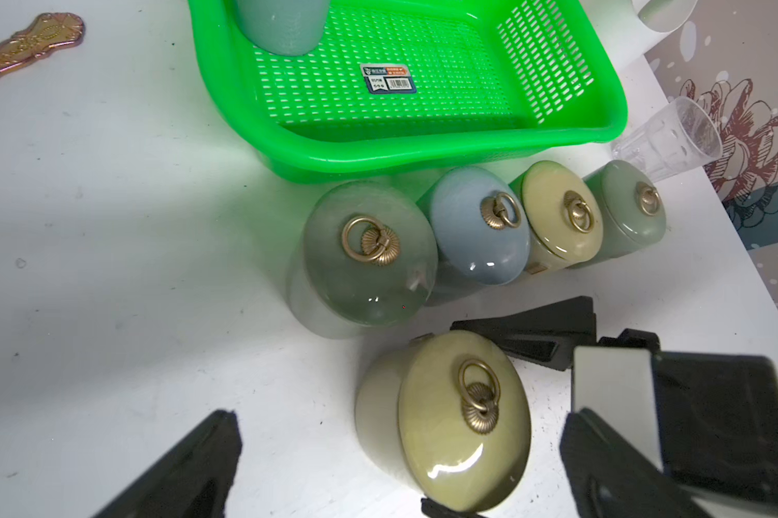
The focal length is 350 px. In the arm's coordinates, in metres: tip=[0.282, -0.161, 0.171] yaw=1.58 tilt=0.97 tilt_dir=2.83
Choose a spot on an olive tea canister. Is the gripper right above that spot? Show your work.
Olive tea canister: at (455, 427)
Where the gripper would land: (301, 408)
Offset right in the image ≈ 0.057 m
Offset up in the image ≈ -0.008 m
Image right, in the arm's axes = (cos(yaw), sin(yaw)) = (cos(1.58), sin(1.58)) = (-0.009, 1.000)
Image up, in the arm's axes = (-sin(yaw), cos(yaw)) = (-1.000, -0.009)
Move = offset right × image right + offset up × image up = 0.057 × (-0.009, 1.000) + (-0.008) × (-1.000, -0.009) = (0.007, 0.057) m
Target = tip + move = (0.282, -0.161) + (0.007, 0.057) = (0.289, -0.104) m
Length of the move = √(0.007² + 0.057²) = 0.057 m
Lined up (within 0.02 m)? 0.057 ≥ 0.02, so no
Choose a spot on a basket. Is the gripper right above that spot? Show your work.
Basket: at (422, 150)
Where the gripper would land: (301, 408)
Offset right in the image ≈ 0.040 m
Offset up in the image ≈ 0.134 m
Image right, in the arm's axes = (cos(yaw), sin(yaw)) = (cos(1.58), sin(1.58)) = (-0.009, 1.000)
Image up, in the arm's axes = (-sin(yaw), cos(yaw)) = (-1.000, -0.009)
Move = offset right × image right + offset up × image up = 0.040 × (-0.009, 1.000) + 0.134 × (-1.000, -0.009) = (-0.134, 0.039) m
Target = tip + move = (0.282, -0.161) + (-0.134, 0.039) = (0.148, -0.122) m
Length of the move = √((-0.134)² + 0.039²) = 0.140 m
Lined up (within 0.02 m)? 0.140 ≥ 0.02, so no
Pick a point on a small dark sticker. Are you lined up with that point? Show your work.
Small dark sticker: at (387, 77)
Where the gripper would land: (301, 408)
Offset right in the image ≈ 0.052 m
Offset up in the image ≈ 0.281 m
Image right, in the arm's axes = (cos(yaw), sin(yaw)) = (cos(1.58), sin(1.58)) = (-0.009, 1.000)
Image up, in the arm's axes = (-sin(yaw), cos(yaw)) = (-1.000, -0.009)
Move = offset right × image right + offset up × image up = 0.052 × (-0.009, 1.000) + 0.281 × (-1.000, -0.009) = (-0.281, 0.049) m
Target = tip + move = (0.282, -0.161) + (-0.281, 0.049) = (0.001, -0.112) m
Length of the move = √((-0.281)² + 0.049²) = 0.285 m
Lined up (within 0.02 m)? 0.285 ≥ 0.02, so no
